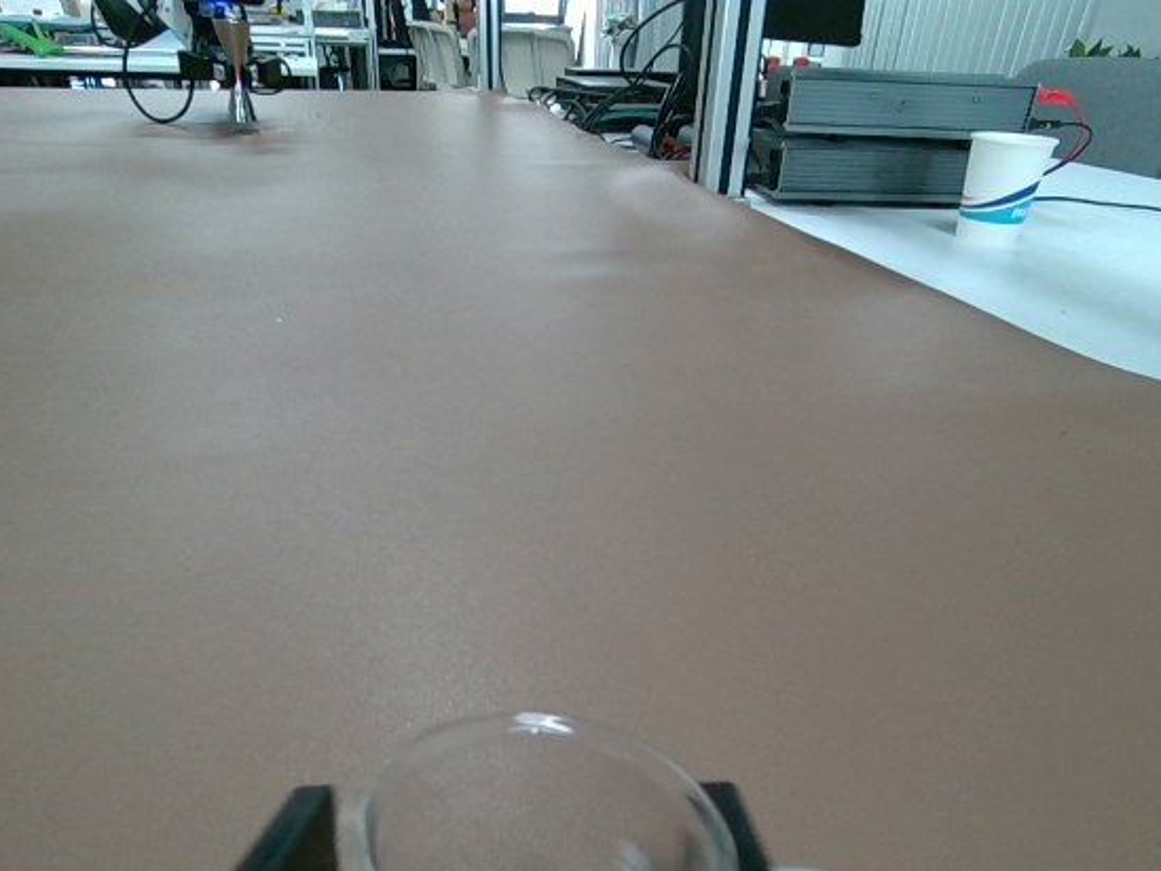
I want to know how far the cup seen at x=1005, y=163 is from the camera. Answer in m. Close to 0.687 m.
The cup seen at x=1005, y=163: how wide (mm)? That'd be about 57 mm.
